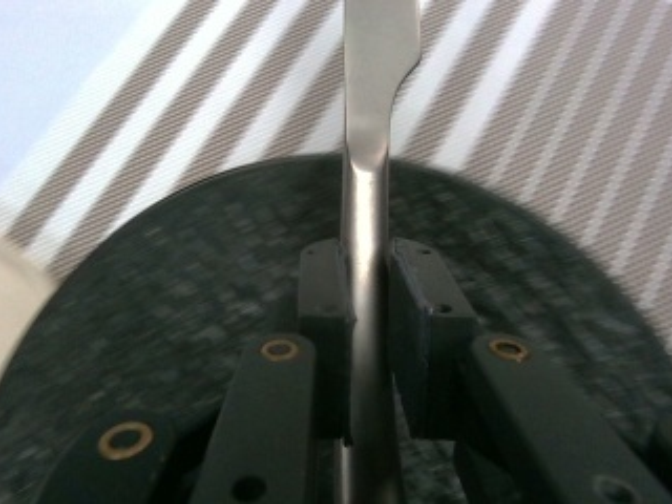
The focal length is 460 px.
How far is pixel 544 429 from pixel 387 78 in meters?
0.09

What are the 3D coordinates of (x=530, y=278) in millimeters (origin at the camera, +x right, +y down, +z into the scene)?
(59, 8, 140)

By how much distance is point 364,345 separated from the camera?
0.308 feet

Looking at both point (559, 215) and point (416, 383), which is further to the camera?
point (559, 215)

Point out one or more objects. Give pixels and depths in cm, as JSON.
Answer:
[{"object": "metal table knife", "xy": [372, 108], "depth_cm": 10.9}, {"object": "dark speckled plate", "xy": [173, 305], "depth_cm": 14.2}, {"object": "striped mat", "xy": [559, 127], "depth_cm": 17.3}]

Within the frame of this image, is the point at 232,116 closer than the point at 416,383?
No

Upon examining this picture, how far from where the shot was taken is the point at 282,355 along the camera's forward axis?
0.229ft

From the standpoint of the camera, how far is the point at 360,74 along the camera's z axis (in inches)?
4.37

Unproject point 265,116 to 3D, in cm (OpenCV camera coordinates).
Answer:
(-2.8, -5.3, 17.8)

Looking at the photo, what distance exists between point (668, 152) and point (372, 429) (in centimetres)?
15.7

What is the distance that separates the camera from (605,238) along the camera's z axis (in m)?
0.16

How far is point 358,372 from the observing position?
0.09 metres

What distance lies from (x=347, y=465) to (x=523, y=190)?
0.12 meters

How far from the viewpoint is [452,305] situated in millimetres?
76

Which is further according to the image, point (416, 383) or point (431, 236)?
point (431, 236)

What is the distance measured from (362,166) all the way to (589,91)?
0.12 metres

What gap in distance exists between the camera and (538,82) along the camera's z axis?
17.8 cm

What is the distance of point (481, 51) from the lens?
0.18 meters
